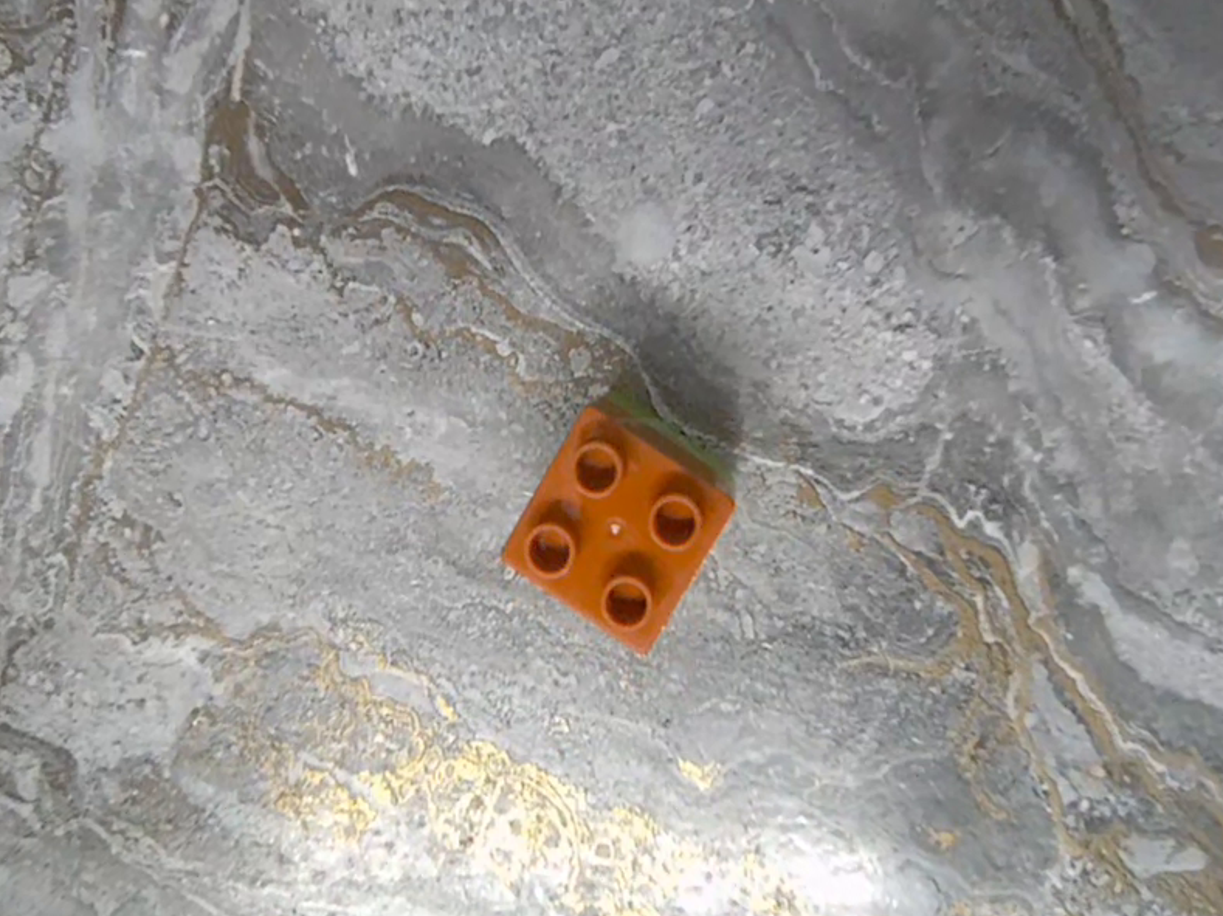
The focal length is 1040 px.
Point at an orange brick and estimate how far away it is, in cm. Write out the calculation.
Pixel: (625, 516)
Endpoints: (570, 608), (670, 442)
Apparent span = sqrt((670 - 570)^2 + (608 - 442)^2) = 194 px
True span: about 3.3 cm
Distance from the camera = focal length * true span / apparent span = 1040 * 3.3 / 194 = 17.7 cm
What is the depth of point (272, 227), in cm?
23.1
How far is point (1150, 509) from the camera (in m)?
0.208
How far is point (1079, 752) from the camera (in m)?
0.214
